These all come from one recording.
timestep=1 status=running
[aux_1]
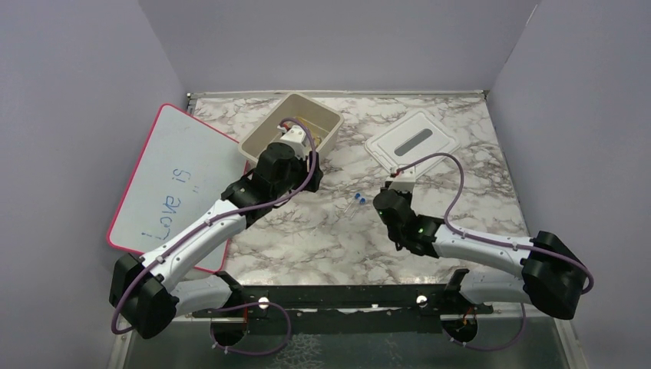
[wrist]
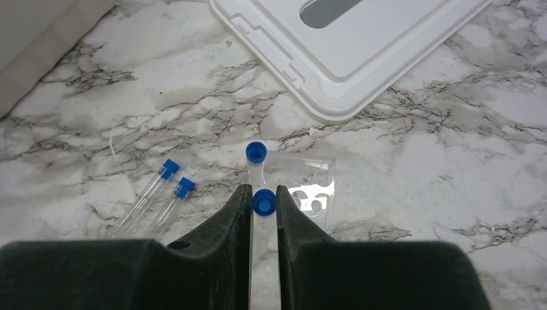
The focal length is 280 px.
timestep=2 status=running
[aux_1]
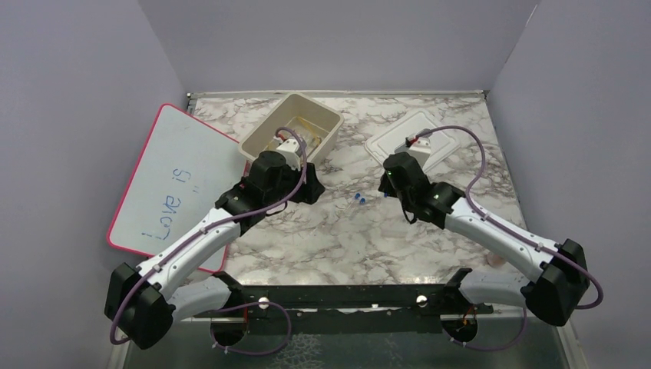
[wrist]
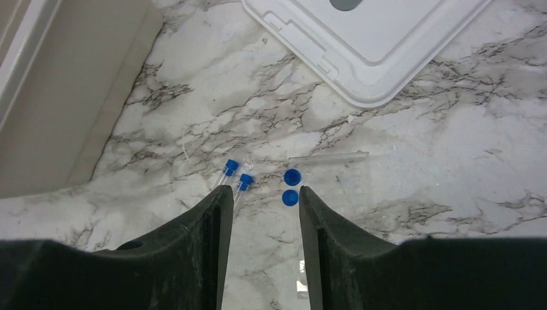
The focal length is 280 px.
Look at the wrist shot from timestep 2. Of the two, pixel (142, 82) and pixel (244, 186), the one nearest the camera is pixel (244, 186).
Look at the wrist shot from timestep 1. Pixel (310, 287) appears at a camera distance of 0.03 m.
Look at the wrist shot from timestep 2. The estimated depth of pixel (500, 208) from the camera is 0.26 m.
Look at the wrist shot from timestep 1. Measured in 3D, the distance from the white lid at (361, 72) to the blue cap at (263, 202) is 0.21 m.
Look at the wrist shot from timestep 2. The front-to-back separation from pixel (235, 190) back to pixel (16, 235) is 0.06 m.
